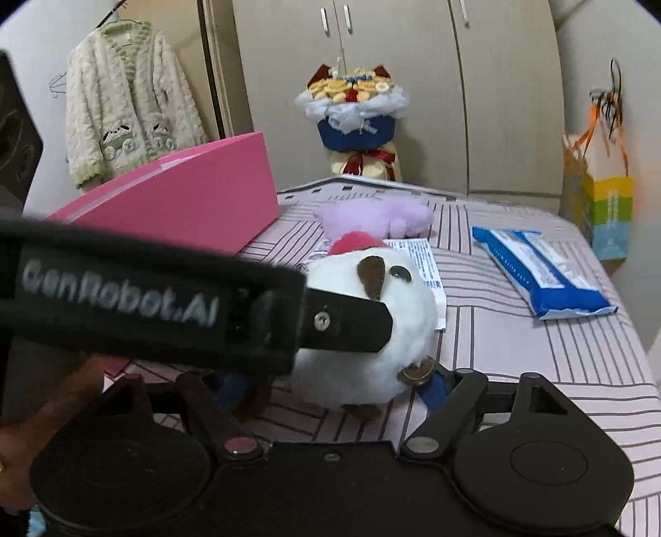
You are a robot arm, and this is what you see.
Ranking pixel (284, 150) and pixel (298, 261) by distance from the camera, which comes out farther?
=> Pixel (284, 150).
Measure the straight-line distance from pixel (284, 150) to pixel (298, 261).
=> 32.4 inches.
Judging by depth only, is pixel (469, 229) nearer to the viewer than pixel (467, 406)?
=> No.
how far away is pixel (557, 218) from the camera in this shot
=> 12.1 inches.
